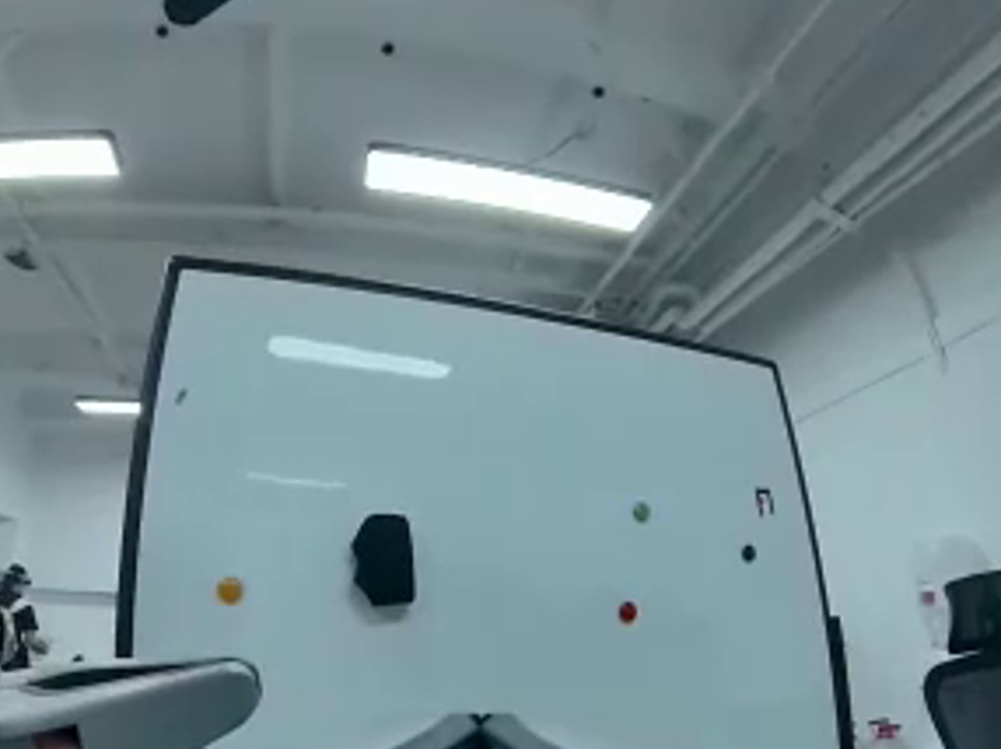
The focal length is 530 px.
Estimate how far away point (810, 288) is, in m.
2.84
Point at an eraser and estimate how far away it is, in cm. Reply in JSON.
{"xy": [379, 558], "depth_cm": 63.5}
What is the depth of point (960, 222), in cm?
190.8
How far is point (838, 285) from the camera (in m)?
2.64
